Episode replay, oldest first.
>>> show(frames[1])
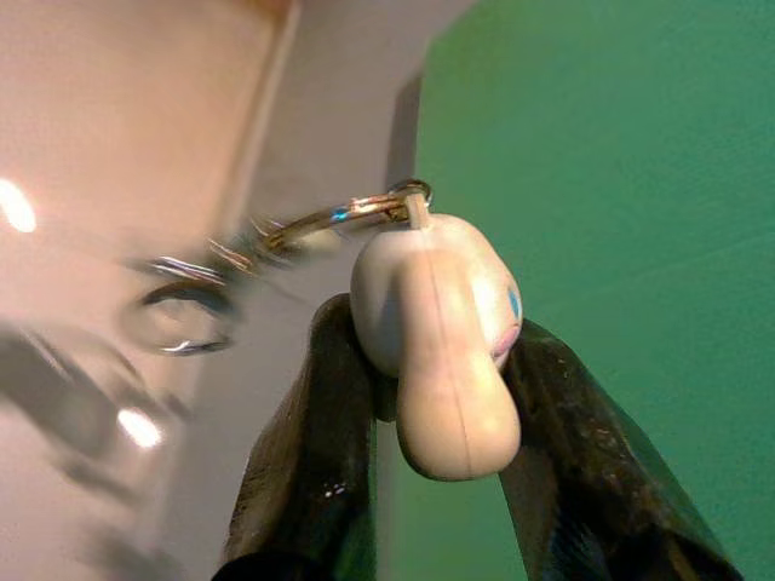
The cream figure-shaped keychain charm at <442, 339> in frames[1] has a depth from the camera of 2.6 in.
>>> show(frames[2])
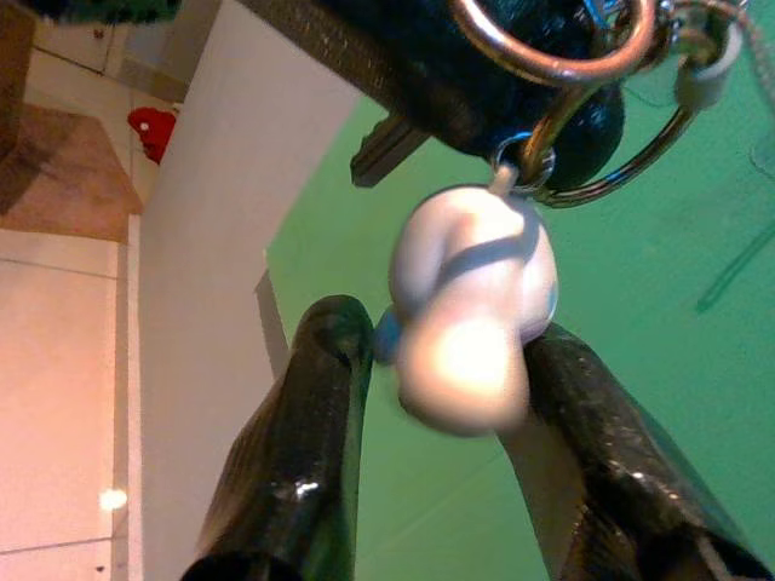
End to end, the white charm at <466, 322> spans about 1.4 in.
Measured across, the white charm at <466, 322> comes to 1.0 in.
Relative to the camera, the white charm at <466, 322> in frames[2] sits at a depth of 2.7 in.
